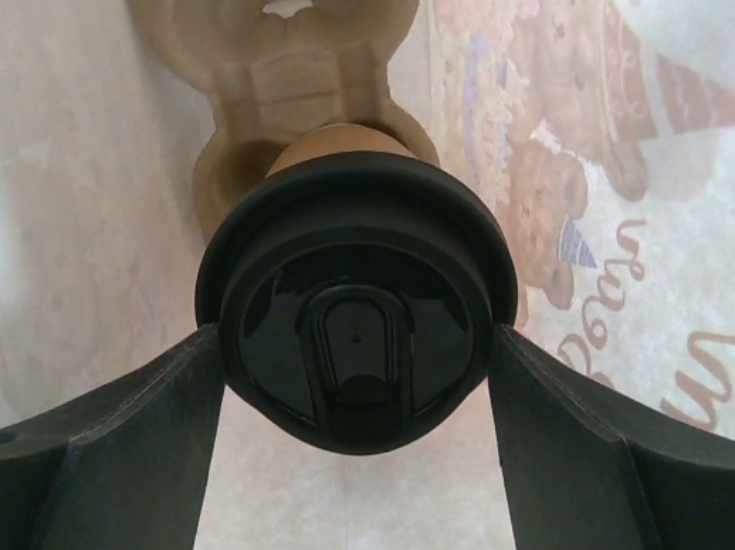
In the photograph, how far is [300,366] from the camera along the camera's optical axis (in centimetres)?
14.5

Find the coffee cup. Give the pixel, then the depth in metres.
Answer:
(355, 274), 0.132 metres

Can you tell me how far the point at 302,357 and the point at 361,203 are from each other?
0.043 metres

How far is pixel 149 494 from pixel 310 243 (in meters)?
0.059

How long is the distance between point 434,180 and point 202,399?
0.074m

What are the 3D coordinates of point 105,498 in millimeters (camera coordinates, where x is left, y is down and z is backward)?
(37, 32, -78)

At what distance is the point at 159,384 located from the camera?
0.101m

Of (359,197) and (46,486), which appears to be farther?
(359,197)

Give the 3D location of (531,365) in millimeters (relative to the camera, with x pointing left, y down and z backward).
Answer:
(-33, 18, -113)

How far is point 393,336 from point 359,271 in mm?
20

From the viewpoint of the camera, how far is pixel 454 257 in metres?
0.130

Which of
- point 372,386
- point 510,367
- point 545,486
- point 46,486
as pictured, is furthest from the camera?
point 372,386

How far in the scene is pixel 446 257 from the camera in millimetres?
129

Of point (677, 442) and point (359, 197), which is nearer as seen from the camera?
point (677, 442)

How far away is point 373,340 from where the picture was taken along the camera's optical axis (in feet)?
0.462

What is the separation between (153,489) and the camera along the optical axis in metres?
0.097

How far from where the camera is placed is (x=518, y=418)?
0.391 feet

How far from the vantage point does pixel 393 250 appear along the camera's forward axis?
12.9 centimetres
